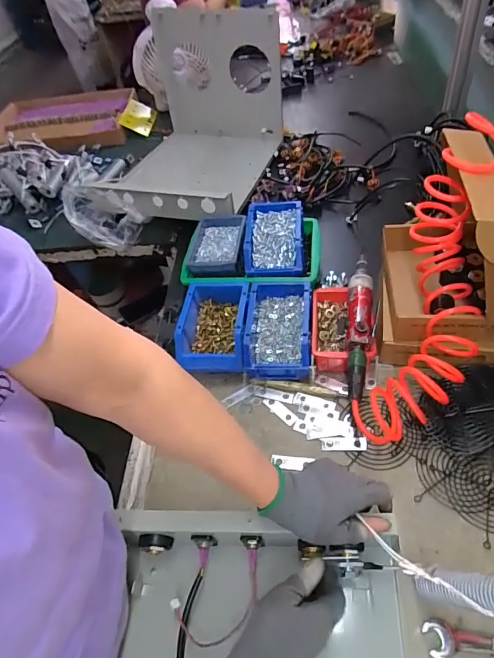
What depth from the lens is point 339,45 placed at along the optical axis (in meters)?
1.55

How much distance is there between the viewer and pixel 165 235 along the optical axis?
0.93 metres

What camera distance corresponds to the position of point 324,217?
0.92 m

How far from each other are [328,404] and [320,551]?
21.7 cm

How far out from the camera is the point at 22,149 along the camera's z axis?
1.06m

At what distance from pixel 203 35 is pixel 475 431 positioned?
3.638 feet

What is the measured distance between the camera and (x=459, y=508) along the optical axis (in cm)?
49.4

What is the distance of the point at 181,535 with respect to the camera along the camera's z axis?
1.708ft

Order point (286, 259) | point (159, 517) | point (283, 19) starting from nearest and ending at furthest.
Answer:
1. point (159, 517)
2. point (286, 259)
3. point (283, 19)

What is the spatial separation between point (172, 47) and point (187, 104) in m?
0.16

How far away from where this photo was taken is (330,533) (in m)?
0.41

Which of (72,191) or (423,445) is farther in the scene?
(72,191)

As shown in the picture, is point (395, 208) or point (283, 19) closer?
point (395, 208)

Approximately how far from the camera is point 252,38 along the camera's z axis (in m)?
1.01

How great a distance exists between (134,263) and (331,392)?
0.91 m

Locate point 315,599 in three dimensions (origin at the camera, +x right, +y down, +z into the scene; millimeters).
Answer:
(71, 269, 403)

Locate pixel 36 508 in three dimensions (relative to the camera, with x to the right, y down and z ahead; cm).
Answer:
(-12.2, 10.5, 25.8)

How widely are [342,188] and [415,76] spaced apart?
0.67 metres

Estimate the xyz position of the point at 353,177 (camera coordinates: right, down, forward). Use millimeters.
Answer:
(262, -370, 966)

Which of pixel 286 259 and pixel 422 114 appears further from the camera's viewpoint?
pixel 422 114

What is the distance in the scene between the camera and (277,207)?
77.7 cm

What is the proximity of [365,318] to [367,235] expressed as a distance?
1.129 ft

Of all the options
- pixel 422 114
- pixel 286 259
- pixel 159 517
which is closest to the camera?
pixel 159 517
